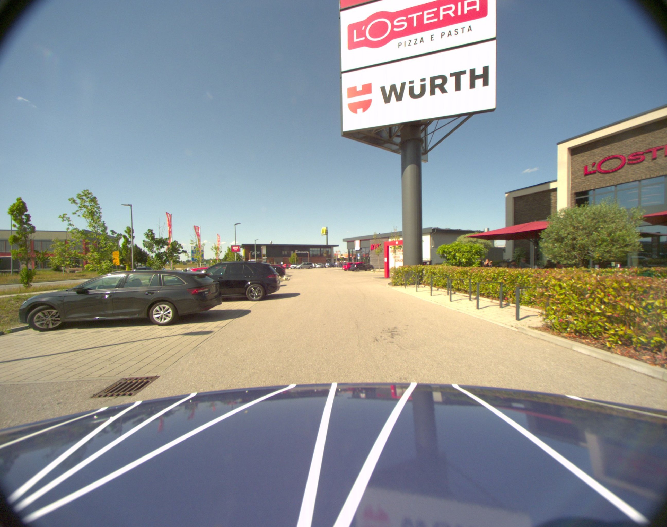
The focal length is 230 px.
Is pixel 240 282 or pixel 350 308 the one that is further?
pixel 240 282

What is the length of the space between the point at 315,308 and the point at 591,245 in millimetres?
7781

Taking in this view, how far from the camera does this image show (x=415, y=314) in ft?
23.8

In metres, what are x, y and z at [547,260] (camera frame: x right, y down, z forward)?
(6.06, -0.15, 6.68)

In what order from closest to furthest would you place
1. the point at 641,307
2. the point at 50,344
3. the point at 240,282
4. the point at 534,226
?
the point at 641,307 < the point at 50,344 < the point at 240,282 < the point at 534,226

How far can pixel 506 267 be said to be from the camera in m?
18.0

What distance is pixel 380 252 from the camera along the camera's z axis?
3315 cm

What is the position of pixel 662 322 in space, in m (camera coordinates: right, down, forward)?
(4.10, 0.70, 2.93)

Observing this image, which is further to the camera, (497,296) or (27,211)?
(27,211)

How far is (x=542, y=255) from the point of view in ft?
22.1

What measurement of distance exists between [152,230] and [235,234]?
7.27 m

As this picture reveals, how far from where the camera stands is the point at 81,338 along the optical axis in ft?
18.7

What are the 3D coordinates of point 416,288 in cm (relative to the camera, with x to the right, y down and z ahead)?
(456, 123, 1306)

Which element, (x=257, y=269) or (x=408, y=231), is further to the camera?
(x=408, y=231)

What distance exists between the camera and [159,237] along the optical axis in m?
17.9

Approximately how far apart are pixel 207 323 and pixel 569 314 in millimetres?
8437

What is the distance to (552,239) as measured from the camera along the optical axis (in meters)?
6.45

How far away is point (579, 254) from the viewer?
6043 mm

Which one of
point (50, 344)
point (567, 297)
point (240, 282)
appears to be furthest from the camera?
point (240, 282)

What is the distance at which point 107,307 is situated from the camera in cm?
589

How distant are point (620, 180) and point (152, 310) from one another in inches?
970

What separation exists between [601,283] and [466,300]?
4885mm

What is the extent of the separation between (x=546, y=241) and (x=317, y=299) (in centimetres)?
830
